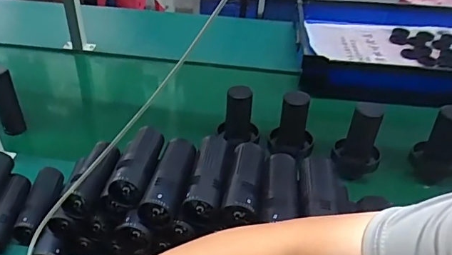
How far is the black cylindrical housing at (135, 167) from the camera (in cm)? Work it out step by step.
Edge pixels: (154, 128), (117, 203)
Actual size ~ 14.3 cm
Apparent size = sqrt((154 - 117)**2 + (203 - 128)**2) = 84 px
Focal length ~ 430 px
Distance from the camera = focal length * actual size / apparent size = 430 * 14.3 / 84 = 73.2 cm
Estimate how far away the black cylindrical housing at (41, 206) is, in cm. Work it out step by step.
Edge pixels: (57, 169), (19, 242)
Actual size ~ 16.4 cm
Apparent size = sqrt((57 - 19)**2 + (242 - 169)**2) = 82 px
Distance from the camera = focal length * actual size / apparent size = 430 * 16.4 / 82 = 86.0 cm
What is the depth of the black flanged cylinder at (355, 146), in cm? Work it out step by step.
Edge pixels: (360, 102), (353, 180)
Actual size ~ 16.6 cm
Apparent size = sqrt((360 - 353)**2 + (180 - 102)**2) = 78 px
Distance from the camera = focal length * actual size / apparent size = 430 * 16.6 / 78 = 91.5 cm
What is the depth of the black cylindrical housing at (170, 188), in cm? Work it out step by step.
Edge pixels: (188, 140), (150, 226)
Actual size ~ 15.3 cm
Apparent size = sqrt((188 - 150)**2 + (226 - 140)**2) = 94 px
Distance from the camera = focal length * actual size / apparent size = 430 * 15.3 / 94 = 70.0 cm
